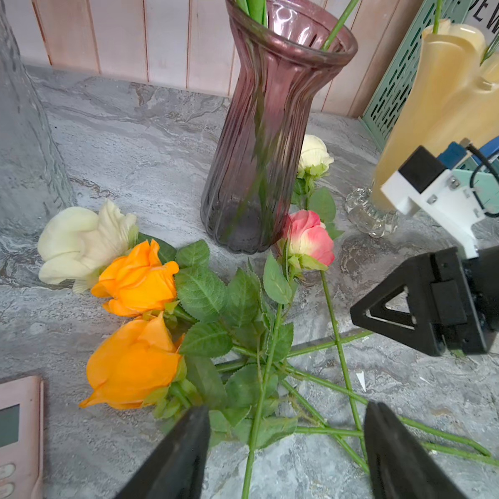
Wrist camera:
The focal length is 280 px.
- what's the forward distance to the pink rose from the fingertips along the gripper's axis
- 22.0 cm
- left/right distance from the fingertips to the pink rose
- right 2.2 cm
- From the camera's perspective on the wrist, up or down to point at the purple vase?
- up
